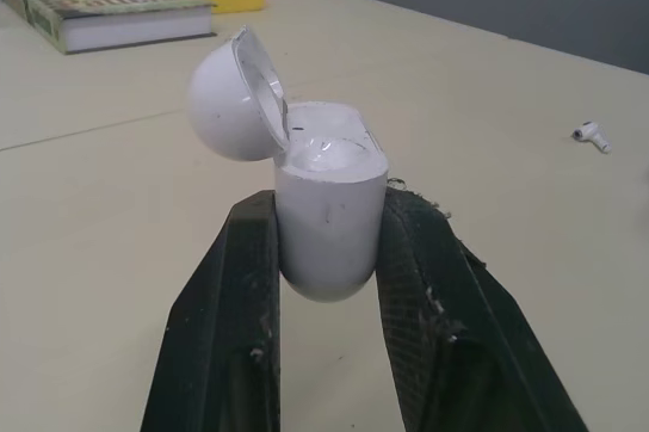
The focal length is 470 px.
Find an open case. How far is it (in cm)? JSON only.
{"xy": [317, 179], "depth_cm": 7.6}
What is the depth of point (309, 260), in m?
0.08
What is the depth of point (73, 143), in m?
0.28
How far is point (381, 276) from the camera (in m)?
0.08
